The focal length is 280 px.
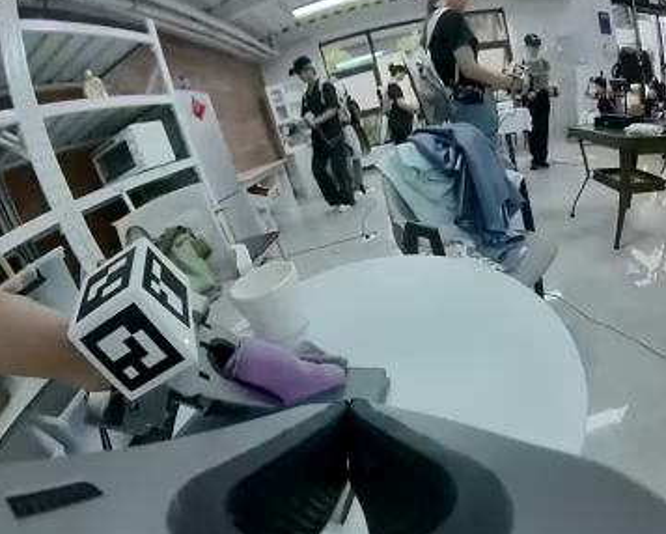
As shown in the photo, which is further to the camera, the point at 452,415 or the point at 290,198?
the point at 290,198

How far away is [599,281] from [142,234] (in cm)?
220.4

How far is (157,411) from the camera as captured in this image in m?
0.178

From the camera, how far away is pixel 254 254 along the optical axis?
5.265 ft

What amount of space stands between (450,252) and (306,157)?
3.739 metres

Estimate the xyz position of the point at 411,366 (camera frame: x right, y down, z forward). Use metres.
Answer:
(0.087, 0.112, 0.298)

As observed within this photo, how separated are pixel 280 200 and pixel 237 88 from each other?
2.017 m

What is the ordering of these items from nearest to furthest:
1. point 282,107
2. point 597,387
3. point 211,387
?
point 211,387
point 597,387
point 282,107

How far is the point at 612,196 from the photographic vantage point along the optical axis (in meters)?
1.717

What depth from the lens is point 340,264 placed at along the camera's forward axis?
2.085 m

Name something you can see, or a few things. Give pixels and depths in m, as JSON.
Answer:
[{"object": "notebook", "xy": [360, 383], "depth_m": 0.278}, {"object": "cloth", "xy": [280, 374], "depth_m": 0.252}]

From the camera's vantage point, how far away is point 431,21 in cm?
107.0

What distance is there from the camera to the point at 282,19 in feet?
11.423

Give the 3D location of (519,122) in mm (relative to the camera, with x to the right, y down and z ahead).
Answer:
(1810, -1430, 2249)

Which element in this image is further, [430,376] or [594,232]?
[594,232]

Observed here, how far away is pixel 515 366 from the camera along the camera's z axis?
0.246 meters

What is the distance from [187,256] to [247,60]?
4.469 meters

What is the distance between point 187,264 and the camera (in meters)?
1.107
